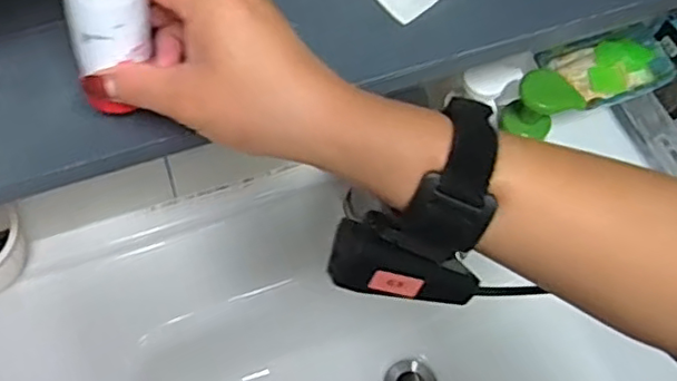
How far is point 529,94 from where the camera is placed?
61.7 cm

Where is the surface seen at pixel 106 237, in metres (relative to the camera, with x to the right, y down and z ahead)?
(-0.241, 0.048, 0.675)

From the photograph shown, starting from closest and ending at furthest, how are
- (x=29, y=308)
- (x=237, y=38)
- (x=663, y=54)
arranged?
(x=237, y=38), (x=29, y=308), (x=663, y=54)

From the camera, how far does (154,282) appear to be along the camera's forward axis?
69.4cm

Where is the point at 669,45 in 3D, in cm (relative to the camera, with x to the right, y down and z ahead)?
(33.6, -15.0, 71.3)

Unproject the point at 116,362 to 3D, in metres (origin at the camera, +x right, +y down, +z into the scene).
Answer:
(-0.228, 0.174, 0.673)

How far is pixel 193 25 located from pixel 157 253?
0.44 metres

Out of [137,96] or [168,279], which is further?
[168,279]

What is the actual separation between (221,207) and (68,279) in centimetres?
16.8

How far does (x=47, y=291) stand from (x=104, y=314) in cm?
6.1

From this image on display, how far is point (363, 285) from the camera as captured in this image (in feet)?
1.07

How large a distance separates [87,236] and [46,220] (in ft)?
0.14

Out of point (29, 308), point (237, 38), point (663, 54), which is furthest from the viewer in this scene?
point (663, 54)

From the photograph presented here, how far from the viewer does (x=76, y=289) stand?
2.180 ft

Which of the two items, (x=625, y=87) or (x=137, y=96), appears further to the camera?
(x=625, y=87)

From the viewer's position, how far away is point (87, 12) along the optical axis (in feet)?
0.95

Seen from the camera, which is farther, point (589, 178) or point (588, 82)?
point (588, 82)

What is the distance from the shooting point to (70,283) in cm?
66.2

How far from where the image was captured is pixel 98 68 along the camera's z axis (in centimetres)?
31.5

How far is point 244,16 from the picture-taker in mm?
286

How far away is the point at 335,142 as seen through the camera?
29.4 cm

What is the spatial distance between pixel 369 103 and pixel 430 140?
0.03m
